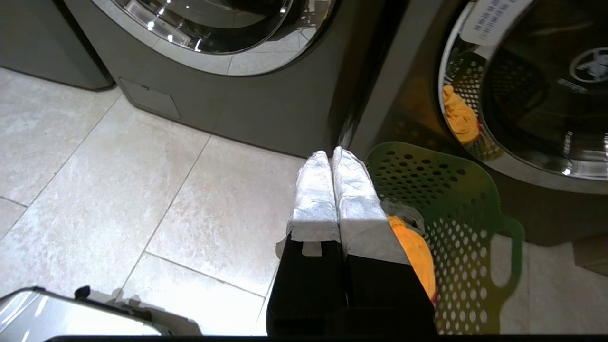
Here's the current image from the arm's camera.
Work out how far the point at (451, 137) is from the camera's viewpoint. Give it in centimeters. 62.6 cm
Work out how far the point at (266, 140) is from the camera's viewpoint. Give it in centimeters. 89.4 cm
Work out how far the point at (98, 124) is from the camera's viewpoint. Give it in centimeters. 92.6 cm
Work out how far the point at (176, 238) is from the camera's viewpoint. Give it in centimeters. 80.3 cm
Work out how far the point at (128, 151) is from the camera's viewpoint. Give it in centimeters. 89.8 cm
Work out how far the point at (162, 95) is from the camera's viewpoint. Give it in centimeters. 83.4 cm
